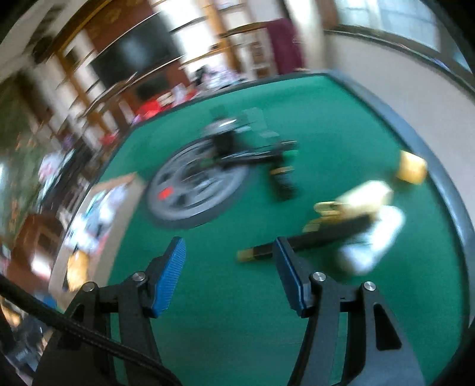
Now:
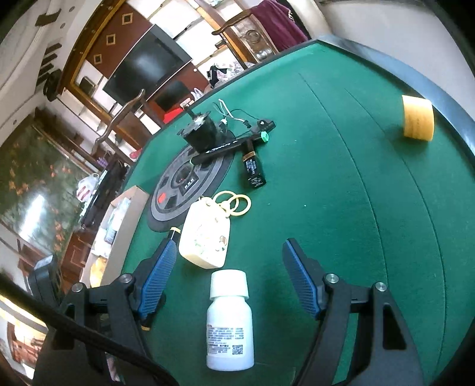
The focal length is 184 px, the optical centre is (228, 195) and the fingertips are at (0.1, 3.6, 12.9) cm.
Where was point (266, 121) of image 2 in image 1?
[291, 140]
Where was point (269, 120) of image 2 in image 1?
[289, 140]
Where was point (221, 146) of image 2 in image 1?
[244, 154]
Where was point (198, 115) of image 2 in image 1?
[223, 118]
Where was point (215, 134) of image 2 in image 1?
[233, 140]
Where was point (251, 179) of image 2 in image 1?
[284, 192]
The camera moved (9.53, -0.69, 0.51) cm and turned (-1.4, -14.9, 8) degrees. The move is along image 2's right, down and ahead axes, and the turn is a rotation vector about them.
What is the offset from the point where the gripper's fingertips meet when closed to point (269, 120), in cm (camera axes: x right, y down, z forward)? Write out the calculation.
In image 1: (289, 140)
Lens distortion: small
Corrected for the turn = (289, 140) rotated by (1.4, 14.9, -8) degrees = (339, 115)
Parallax in x = 339 - 269 = 70 px
Pixels from centre = 339 - 228 = 111 px
Depth = (focal length × move right - pixels from centre × move ahead) / parallax = (184 × 9.53 - 111 × 0.51) / 70 = (1753.52 - 56.61) / 70 = 1696.91 / 70 = 24.2 cm
Right of the camera ≈ 5.8 cm
Down from the camera ≈ -10.7 cm
From the fingertips = (right, down, depth) - fingertips = (5.8, -10.7, 24.2) - (0.1, 3.6, 12.9) = (5.7, -14.3, 11.3) cm
Between the fingers? no
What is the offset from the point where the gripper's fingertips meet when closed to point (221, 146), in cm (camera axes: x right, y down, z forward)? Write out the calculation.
In image 1: (244, 154)
Lens distortion: small
Corrected for the turn = (244, 154) rotated by (1.4, 14.9, -8) degrees = (288, 141)
Parallax in x = 288 - 221 = 67 px
Pixels from centre = 288 - 228 = 60 px
Depth = (focal length × move right - pixels from centre × move ahead) / parallax = (184 × 9.53 - 60 × 0.51) / 67 = (1753.52 - 30.6) / 67 = 1722.92 / 67 = 25.7 cm
Right of the camera ≈ -1.0 cm
Down from the camera ≈ -7.0 cm
From the fingertips = (right, down, depth) - fingertips = (-1.0, -7.0, 25.7) - (0.1, 3.6, 12.9) = (-1.1, -10.6, 12.8) cm
Between the fingers? no
